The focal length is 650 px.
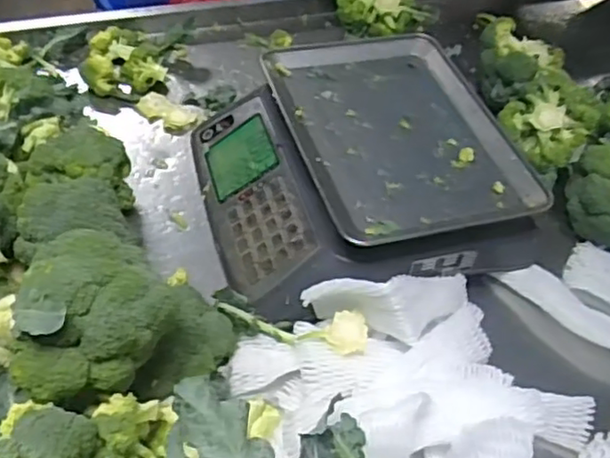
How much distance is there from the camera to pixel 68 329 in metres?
0.458

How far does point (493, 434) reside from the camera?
0.539 meters

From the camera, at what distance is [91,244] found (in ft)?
1.588

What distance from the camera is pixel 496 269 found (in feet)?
2.333

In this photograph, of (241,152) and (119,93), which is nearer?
(241,152)

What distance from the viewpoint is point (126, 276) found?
1.608 feet

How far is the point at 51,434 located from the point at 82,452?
31 mm

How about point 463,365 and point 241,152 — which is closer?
point 463,365

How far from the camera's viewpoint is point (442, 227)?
2.108 ft

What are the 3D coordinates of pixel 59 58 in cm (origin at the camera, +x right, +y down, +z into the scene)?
(-34.8, -24.2, 93.3)

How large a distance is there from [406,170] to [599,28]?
0.621 meters

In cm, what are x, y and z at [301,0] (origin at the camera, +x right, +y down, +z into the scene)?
(-0.5, -36.9, 105.8)

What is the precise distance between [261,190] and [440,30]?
48.8cm

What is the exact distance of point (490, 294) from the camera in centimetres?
73.5

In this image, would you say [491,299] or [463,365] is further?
[491,299]

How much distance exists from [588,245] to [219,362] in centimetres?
44.3

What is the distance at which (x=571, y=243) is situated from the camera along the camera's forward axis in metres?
0.769

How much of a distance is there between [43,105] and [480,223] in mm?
507

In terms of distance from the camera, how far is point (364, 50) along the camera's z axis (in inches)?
32.92

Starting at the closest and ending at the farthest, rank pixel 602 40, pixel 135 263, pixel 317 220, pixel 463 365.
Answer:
pixel 135 263, pixel 463 365, pixel 317 220, pixel 602 40

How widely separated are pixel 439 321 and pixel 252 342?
0.189m

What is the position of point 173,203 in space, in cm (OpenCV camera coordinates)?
(-15.7, -3.1, 78.6)

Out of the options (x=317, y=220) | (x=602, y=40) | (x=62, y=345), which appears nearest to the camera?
(x=62, y=345)
